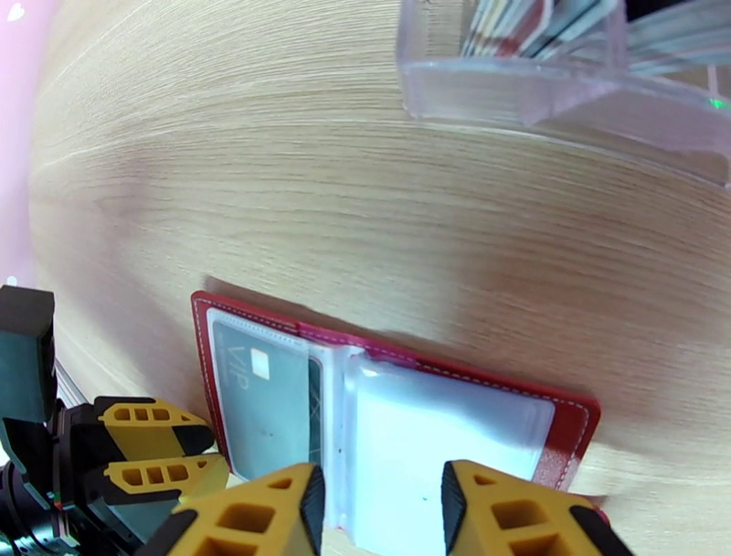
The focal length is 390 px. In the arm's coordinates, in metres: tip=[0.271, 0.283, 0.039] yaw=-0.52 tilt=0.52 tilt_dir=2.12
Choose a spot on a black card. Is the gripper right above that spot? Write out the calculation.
Black card: at (269, 401)
Going straight down, the gripper lands at: (423, 429)
Offset right in the image ≈ -0.062 m
Offset up in the image ≈ -0.006 m (as if seen from straight overhead; perspective puts the point's pixel above the landing spot)
Image right, in the arm's axes = (cos(yaw), sin(yaw)) = (cos(-0.52), sin(-0.52)) = (0.868, -0.497)
Image up, in the arm's axes = (-sin(yaw), cos(yaw)) = (0.497, 0.868)
Move = offset right · image right + offset up · image up = -0.062 · (0.868, -0.497) + (-0.006) · (0.497, 0.868) = (-0.057, 0.026) m
Target = tip + move = (0.271, 0.283) + (-0.057, 0.026) = (0.214, 0.309) m
Distance to move = √((-0.057)² + 0.026²) = 0.063 m
Lined up (within 0.02 m)? 0.063 ≥ 0.02, so no
